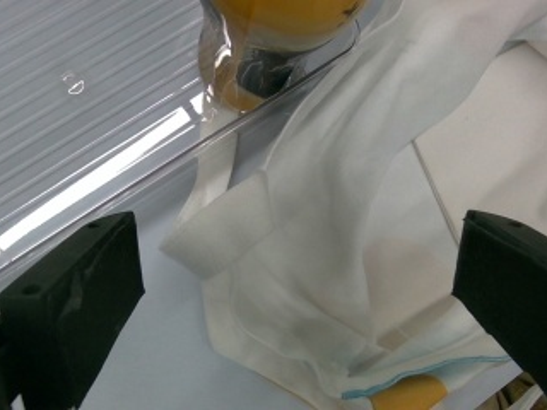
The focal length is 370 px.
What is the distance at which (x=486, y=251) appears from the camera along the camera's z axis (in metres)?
0.09

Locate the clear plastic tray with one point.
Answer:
[45, 128]

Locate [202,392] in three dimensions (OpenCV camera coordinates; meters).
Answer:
(-0.047, 0.123, 0.242)

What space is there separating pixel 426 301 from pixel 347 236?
0.12m

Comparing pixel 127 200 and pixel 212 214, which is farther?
pixel 127 200

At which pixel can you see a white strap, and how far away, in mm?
[228, 226], 142 mm

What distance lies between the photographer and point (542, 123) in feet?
0.89

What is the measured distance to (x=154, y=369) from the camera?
0.774ft

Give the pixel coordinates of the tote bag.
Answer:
(344, 214)

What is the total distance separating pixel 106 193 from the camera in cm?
22.3

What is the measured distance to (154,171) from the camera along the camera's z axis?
227mm

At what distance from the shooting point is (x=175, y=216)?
0.762 ft

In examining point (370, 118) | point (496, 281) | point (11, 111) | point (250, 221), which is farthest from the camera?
point (11, 111)

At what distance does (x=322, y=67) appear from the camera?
240mm

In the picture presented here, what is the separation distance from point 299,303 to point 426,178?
0.418ft

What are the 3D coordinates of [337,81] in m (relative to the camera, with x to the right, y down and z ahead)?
(0.035, -0.068, 0.205)

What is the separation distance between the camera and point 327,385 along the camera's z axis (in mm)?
171

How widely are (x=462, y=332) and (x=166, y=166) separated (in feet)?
0.65

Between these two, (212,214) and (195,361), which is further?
(195,361)

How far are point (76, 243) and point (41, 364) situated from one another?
0.079 feet
